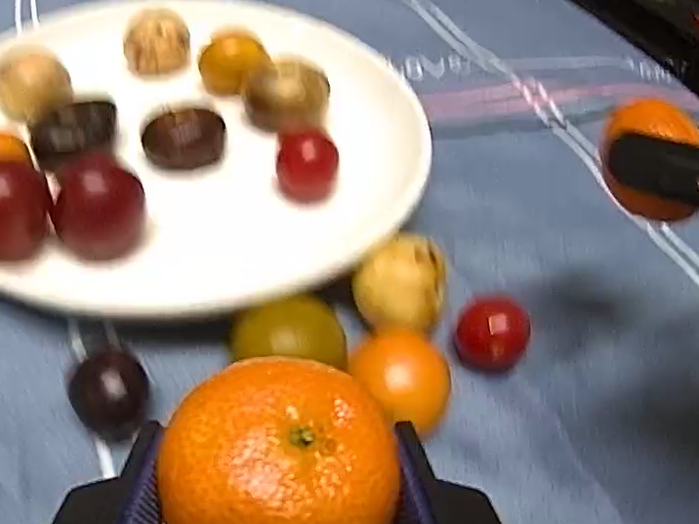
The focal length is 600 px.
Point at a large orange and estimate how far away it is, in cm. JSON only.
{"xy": [276, 470], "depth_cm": 9.2}
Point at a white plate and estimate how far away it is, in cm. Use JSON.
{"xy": [223, 246], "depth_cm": 25.4}
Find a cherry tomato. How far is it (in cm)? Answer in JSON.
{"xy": [494, 325], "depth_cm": 21.4}
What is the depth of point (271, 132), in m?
0.31
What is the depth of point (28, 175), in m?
0.22
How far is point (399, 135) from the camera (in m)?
0.29
